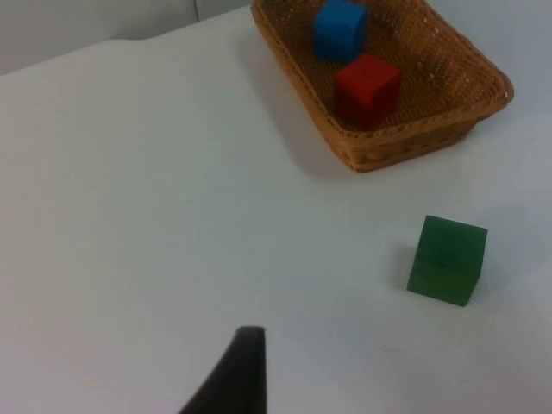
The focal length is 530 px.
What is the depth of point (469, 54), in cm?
56.1
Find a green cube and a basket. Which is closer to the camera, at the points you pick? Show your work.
Green cube: pixel (446, 261), depth ≈ 41.6 cm
Basket: pixel (405, 141), depth ≈ 51.1 cm
Comparison: 41.6 < 51.1
Closer to the camera: green cube
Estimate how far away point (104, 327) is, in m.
0.44
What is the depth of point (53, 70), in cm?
68.0
